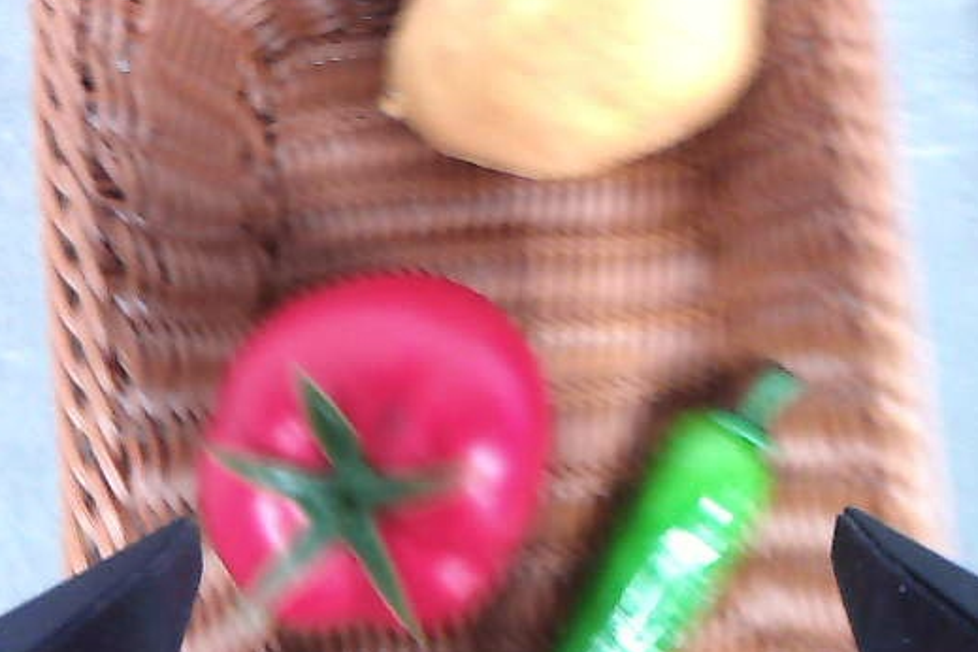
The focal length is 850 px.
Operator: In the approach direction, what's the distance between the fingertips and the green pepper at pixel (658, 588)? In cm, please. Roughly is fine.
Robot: About 8 cm.
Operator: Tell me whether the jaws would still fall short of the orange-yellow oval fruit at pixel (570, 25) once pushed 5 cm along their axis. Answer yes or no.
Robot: Yes.
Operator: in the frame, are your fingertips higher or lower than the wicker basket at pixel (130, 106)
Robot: Lower.
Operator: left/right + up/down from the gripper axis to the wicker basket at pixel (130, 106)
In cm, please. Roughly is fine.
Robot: Left by 10 cm, then up by 5 cm.
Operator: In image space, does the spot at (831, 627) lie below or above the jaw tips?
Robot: Below.
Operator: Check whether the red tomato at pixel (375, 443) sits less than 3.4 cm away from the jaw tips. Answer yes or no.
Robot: No.
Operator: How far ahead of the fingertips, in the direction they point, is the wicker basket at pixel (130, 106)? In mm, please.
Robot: About 110 mm.
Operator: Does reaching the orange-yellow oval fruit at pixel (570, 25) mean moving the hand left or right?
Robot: Right.
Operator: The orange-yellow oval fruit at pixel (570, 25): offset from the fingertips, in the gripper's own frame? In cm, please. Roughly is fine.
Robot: Right by 1 cm, then up by 7 cm, then forward by 10 cm.
